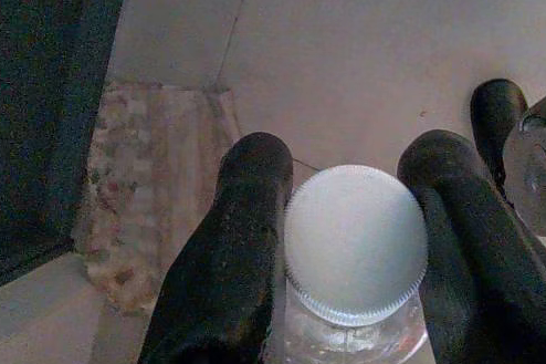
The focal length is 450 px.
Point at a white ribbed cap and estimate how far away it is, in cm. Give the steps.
Position in the image: (355, 240)
Endpoints: (351, 165), (359, 326)
Apparent size = √((359 - 351)² + (326 - 165)²) = 161 px
True size ≈ 2.8 cm
Distance from the camera = focal length · true size / apparent size = 450 · 2.8 / 161 = 7.8 cm
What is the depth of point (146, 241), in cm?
64.1
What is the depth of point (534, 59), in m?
0.56
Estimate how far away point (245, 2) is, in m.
0.62
